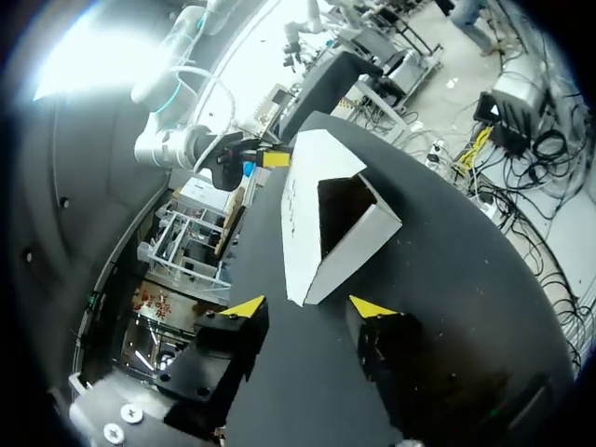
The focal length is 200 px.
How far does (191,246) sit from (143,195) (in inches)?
70.24

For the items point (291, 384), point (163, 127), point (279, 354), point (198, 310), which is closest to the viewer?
point (291, 384)

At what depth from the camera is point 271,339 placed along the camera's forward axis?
30.2cm

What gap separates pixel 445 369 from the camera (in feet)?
0.269

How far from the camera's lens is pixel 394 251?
167 millimetres

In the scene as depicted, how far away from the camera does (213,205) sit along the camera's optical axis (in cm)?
380.1

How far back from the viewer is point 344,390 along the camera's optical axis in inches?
5.63

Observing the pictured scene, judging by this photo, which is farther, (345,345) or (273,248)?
(273,248)

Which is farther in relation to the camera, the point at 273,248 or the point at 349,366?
the point at 273,248

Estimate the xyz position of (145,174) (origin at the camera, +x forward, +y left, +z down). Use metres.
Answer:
(3.031, 3.464, -1.205)

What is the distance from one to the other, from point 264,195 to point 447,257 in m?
0.739

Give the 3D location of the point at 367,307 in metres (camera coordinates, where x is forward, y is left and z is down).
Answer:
(0.098, -0.033, 0.042)

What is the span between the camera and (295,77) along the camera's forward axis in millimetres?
3471

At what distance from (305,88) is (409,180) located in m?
1.374

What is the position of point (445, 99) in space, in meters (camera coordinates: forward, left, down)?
(0.901, -1.002, -0.949)

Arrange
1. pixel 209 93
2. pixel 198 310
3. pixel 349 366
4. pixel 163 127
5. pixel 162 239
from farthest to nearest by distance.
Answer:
1. pixel 209 93
2. pixel 198 310
3. pixel 162 239
4. pixel 163 127
5. pixel 349 366

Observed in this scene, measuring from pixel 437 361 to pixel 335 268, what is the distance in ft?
0.429

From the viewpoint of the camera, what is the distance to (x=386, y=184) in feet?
0.669

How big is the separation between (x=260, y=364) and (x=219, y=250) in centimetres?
166.4

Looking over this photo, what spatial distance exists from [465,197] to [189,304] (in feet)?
11.878

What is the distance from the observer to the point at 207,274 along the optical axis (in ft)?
9.326

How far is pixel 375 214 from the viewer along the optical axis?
0.506 feet
